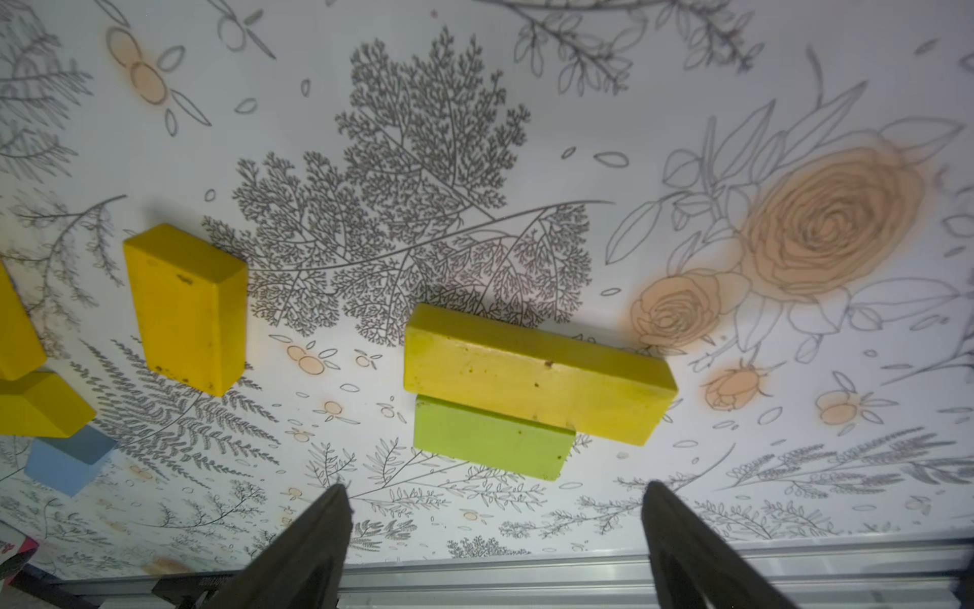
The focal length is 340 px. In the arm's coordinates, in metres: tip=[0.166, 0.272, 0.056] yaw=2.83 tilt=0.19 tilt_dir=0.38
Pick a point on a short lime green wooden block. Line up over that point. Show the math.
Short lime green wooden block: pixel (461, 432)
Spot straight below the gripper: (506, 408)
Offset right in the picture ~ -0.017 m
Offset up in the picture ~ -0.015 m
Picture right, in the arm's axes = (cos(yaw), sin(yaw)) = (cos(2.83), sin(2.83)) = (-0.952, 0.307)
Picture up, in the arm's axes = (-sin(yaw), cos(yaw)) = (-0.307, -0.952)
Move = offset right * picture right + offset up * picture up = -0.017 * (-0.952, 0.307) + (-0.015) * (-0.307, -0.952) = (0.021, 0.009) m
Goal = tip + move = (0.166, 0.272) + (0.021, 0.009) = (0.187, 0.281) m
Distance to move = sqrt(0.021**2 + 0.009**2) = 0.023 m
Lined up to begin with (within 0.02 m)? 0.023 >= 0.02, so no
